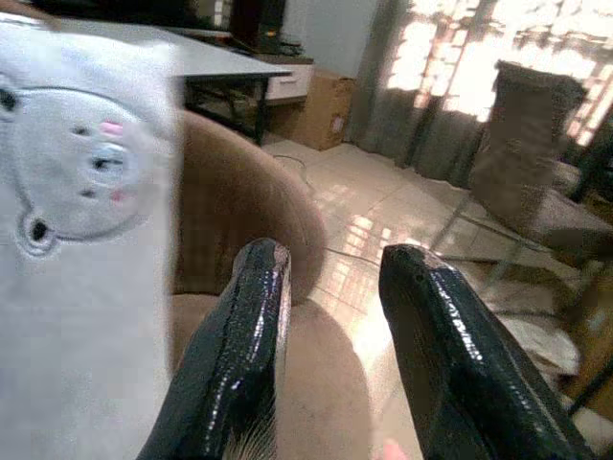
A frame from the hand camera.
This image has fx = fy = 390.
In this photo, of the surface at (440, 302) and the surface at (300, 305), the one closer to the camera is the surface at (440, 302).
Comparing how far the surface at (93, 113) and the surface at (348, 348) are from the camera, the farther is the surface at (348, 348).
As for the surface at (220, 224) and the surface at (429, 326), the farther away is the surface at (220, 224).
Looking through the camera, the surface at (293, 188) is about 0.731 meters away.
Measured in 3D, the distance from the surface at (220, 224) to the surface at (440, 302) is 0.659 meters.
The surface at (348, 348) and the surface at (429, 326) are 0.689 meters apart.
